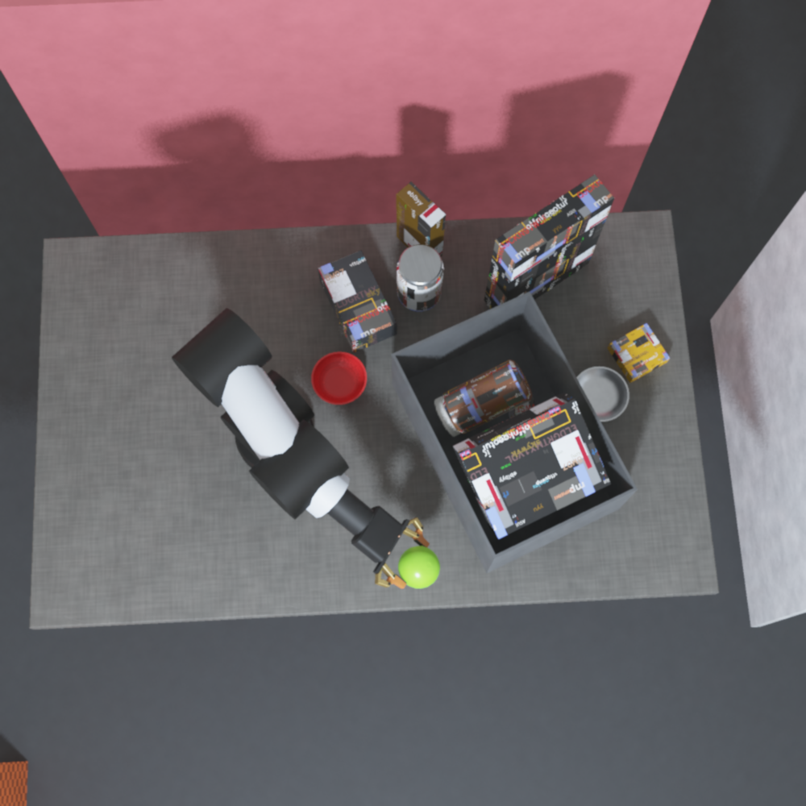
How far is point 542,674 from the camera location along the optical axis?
262.2cm

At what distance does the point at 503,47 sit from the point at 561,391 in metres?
0.61

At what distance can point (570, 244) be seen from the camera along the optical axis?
1988 millimetres

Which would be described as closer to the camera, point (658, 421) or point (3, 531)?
point (658, 421)

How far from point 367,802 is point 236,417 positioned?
1141 millimetres

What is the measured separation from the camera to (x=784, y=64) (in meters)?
3.06

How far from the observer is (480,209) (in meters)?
2.65

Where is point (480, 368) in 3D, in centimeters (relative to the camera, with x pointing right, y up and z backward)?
(14.1, 6.2, -211.9)

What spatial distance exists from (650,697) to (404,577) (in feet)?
3.27

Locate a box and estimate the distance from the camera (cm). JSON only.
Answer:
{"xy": [419, 219], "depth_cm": 202.1}

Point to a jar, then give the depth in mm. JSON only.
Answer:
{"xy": [483, 398], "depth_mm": 1952}

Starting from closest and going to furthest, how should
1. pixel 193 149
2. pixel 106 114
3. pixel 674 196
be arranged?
pixel 106 114 < pixel 193 149 < pixel 674 196

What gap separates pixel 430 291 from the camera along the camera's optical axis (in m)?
2.06

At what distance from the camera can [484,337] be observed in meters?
2.09

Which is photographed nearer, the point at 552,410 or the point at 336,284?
the point at 552,410

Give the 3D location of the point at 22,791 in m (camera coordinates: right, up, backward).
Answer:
(-0.820, -0.840, -2.518)

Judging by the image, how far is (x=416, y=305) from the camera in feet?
6.95

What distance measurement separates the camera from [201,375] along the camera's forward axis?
1775mm

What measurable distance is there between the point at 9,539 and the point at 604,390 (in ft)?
4.75
